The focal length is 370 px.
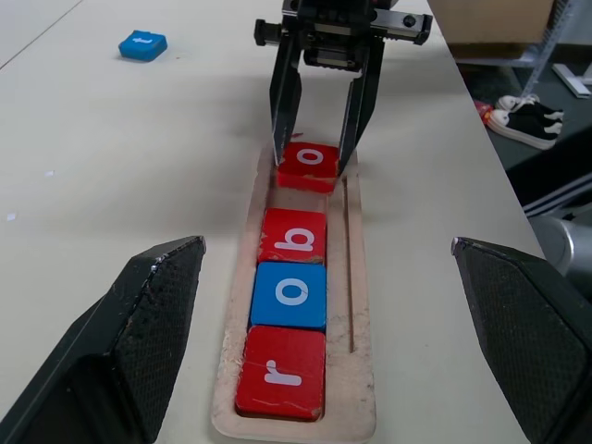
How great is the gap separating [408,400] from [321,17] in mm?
182

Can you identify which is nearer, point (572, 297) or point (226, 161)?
point (572, 297)

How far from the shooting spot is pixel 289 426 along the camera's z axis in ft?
0.421

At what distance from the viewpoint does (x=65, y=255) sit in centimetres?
18.0

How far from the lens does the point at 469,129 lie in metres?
0.264

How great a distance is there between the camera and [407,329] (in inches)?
6.23

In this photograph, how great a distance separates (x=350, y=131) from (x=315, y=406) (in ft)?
0.436

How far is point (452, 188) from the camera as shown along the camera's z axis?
0.721ft

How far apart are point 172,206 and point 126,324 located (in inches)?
5.88

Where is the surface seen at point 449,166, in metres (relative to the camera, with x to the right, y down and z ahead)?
(0.098, -0.036, 0.233)

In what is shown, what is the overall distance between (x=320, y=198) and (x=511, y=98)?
5.115 feet

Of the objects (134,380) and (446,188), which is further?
(446,188)

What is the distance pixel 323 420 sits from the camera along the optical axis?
130mm

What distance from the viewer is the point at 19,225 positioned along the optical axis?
191 mm

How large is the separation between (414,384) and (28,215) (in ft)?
0.689

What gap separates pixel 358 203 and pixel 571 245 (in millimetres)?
229

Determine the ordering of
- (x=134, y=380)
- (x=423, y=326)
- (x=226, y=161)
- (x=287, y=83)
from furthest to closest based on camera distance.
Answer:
(x=226, y=161) > (x=287, y=83) > (x=423, y=326) > (x=134, y=380)

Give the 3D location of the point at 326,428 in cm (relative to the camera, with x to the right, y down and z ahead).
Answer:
(1.1, 7.3, 12.8)

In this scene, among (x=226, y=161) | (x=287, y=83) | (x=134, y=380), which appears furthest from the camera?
(x=226, y=161)

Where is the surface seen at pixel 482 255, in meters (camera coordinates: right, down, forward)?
(0.045, 0.008, 0.088)

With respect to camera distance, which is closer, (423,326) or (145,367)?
(145,367)

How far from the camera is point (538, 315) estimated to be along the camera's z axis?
0.068 metres

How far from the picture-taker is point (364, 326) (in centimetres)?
15.4
